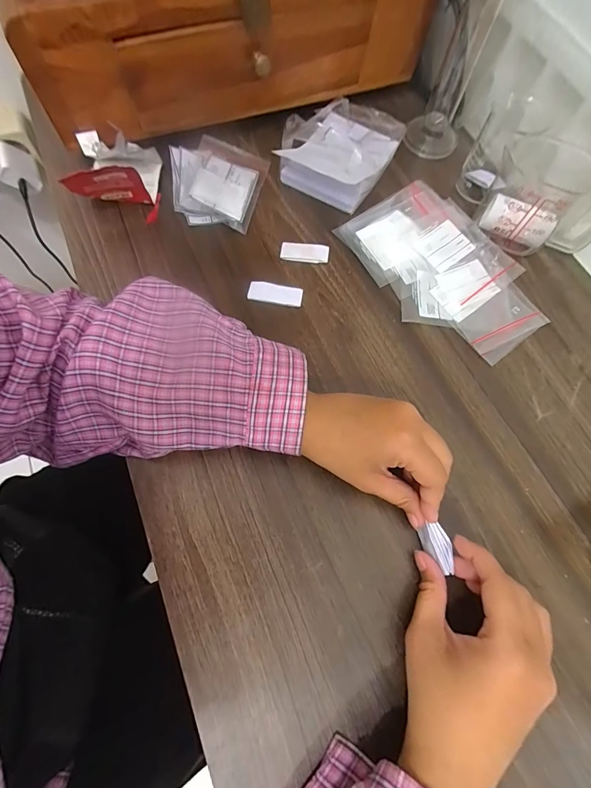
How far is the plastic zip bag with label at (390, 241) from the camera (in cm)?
35.1
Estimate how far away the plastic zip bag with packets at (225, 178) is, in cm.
35.3
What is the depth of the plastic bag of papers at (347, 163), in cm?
36.1
